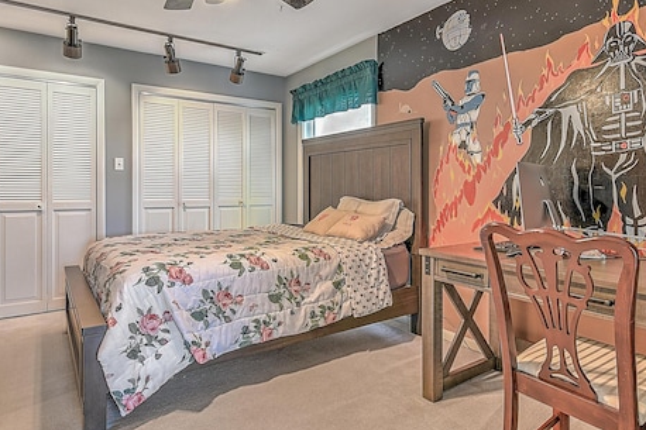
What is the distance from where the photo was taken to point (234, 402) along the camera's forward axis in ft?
7.59

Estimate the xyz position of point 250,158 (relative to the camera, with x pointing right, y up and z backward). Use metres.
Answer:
(-0.86, 0.67, -5.00)

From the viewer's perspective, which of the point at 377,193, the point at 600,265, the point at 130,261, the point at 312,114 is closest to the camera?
the point at 600,265

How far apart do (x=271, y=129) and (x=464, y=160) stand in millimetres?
2728

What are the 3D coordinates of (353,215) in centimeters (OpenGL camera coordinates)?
(24, 1, -351)

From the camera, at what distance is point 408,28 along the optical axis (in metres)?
3.46

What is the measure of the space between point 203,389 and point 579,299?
196cm

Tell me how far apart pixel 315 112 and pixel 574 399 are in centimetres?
365

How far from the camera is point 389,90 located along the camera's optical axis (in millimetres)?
3689

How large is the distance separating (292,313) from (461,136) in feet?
5.58

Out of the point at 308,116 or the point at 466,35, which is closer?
the point at 466,35

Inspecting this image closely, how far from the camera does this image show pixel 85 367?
6.35 ft

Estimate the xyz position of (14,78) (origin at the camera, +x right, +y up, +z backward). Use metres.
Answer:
(-2.68, 1.19, -3.59)

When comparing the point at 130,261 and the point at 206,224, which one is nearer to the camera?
the point at 130,261

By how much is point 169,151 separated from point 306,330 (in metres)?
2.69

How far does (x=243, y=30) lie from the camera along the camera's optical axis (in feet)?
12.0

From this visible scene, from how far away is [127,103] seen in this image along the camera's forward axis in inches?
163

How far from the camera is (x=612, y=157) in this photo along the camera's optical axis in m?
2.28

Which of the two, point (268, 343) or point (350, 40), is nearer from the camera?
point (268, 343)

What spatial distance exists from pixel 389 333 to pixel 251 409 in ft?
4.78

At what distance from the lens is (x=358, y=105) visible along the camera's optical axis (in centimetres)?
392

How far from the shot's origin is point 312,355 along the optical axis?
293cm

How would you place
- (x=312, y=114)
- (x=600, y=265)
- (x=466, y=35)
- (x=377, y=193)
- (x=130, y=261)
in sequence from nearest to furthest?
(x=600, y=265)
(x=130, y=261)
(x=466, y=35)
(x=377, y=193)
(x=312, y=114)
